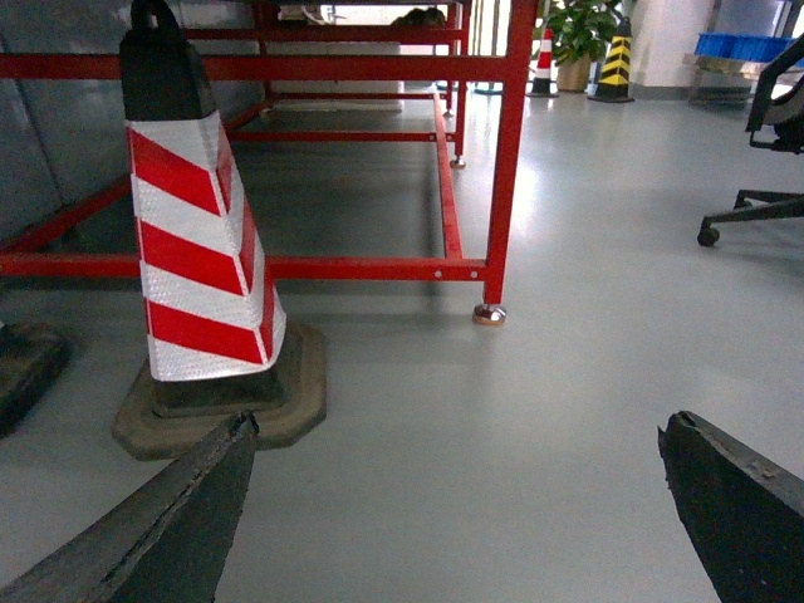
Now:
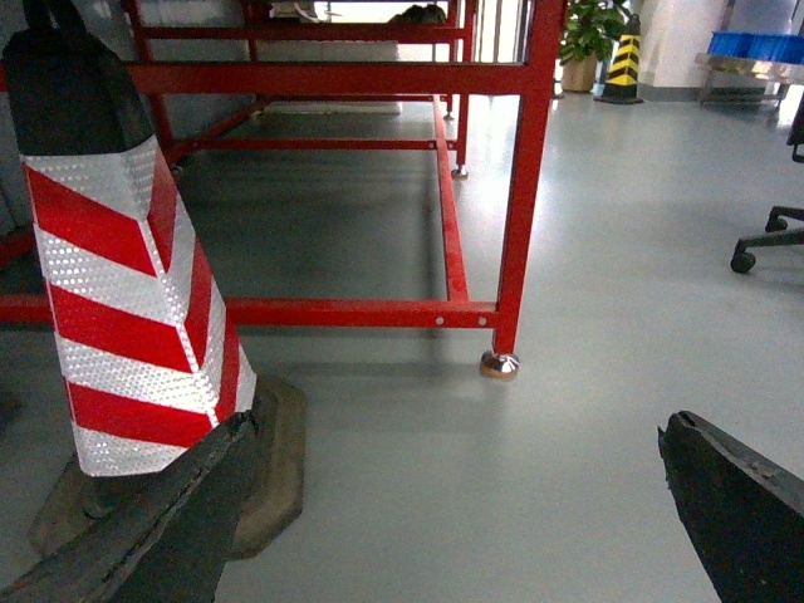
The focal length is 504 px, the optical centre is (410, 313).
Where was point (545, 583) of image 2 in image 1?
[521, 464]
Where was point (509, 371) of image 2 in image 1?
[497, 319]
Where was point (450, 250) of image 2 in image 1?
[447, 221]
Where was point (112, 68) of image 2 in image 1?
[193, 57]
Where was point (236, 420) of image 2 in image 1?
on the gripper
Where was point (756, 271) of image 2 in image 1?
[720, 245]
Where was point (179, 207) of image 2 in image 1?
[233, 167]
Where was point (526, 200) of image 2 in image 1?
[509, 169]
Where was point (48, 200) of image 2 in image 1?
[145, 154]
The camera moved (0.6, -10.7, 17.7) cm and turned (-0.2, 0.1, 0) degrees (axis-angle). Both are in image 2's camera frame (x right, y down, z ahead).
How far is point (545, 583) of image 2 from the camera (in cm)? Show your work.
Same point in image 1: (521, 464)
Lens distortion: small
With the camera's turn undone = (521, 464) rotated by (0.2, -0.1, 0) degrees = (520, 462)
Parallax in y = 462 - 583 = -121 px
Pixels from centre = 462 - 313 = 149 px
Depth = (focal length × move down - pixels from centre × move ahead) / parallax = (504 × (-10.7) - 149 × 17.7) / (-121) = (-5392.8 - 2637.3) / (-121) = -8030.1 / (-121) = 66.4 cm
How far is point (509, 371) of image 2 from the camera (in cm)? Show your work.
Same point in image 1: (497, 319)
Lens distortion: small
With the camera's turn undone = (497, 319) rotated by (0.2, -0.1, 0) degrees = (496, 317)
Parallax in y = 317 - 371 = -54 px
Pixels from centre = 317 - 313 = 4 px
Depth = (focal length × move down - pixels from centre × move ahead) / parallax = (504 × (-10.7) - 4 × 17.7) / (-54) = (-5392.8 - 70.8) / (-54) = -5463.6 / (-54) = 101.2 cm
